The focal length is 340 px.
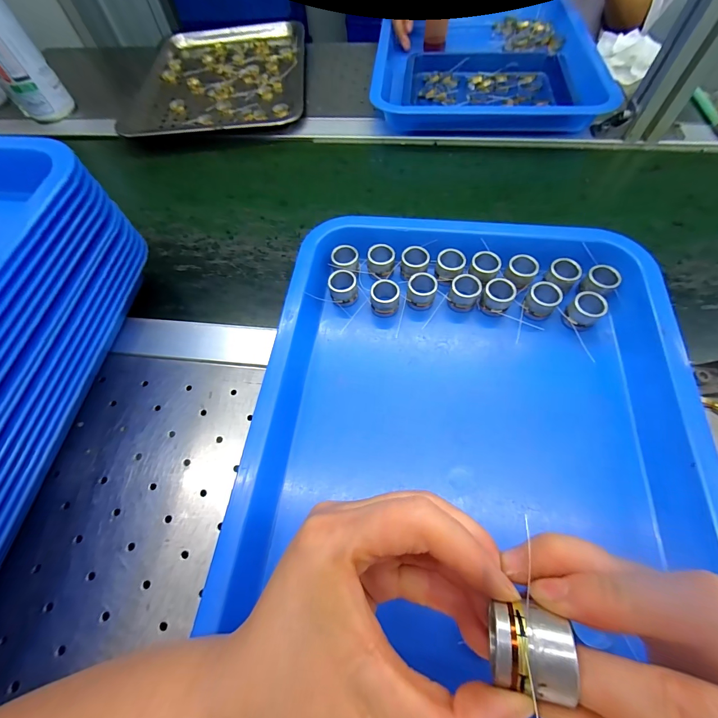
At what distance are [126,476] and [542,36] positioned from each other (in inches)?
30.37

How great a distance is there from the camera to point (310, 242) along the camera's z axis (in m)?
0.303

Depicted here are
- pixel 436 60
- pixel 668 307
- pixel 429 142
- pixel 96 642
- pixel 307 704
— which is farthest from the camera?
pixel 436 60

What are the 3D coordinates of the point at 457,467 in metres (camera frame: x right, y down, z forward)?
(0.071, 0.078, 0.244)

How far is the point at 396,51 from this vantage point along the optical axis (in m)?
0.537

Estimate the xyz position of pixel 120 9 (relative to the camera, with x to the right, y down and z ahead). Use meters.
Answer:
(-0.947, -1.387, 1.347)

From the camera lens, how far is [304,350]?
282 millimetres

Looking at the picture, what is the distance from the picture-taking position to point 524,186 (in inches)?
15.30

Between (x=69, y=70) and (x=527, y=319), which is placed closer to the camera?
(x=527, y=319)

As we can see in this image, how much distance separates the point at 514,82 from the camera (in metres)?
0.474

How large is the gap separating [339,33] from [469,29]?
52.16 inches

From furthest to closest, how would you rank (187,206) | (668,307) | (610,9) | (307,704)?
(610,9) > (187,206) > (668,307) > (307,704)

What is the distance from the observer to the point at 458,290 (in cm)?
29.1

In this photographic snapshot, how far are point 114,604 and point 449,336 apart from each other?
1.009 ft

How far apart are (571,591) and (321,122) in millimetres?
549

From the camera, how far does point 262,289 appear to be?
34.0 cm

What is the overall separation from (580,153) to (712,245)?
181 millimetres

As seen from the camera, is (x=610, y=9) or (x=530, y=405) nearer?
(x=530, y=405)

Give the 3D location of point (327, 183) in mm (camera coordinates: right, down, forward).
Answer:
(-37, -210, 408)

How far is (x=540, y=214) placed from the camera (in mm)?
373

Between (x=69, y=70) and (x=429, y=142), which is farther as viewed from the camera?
(x=69, y=70)

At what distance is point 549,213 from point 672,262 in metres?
0.123

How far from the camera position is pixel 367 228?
1.031ft
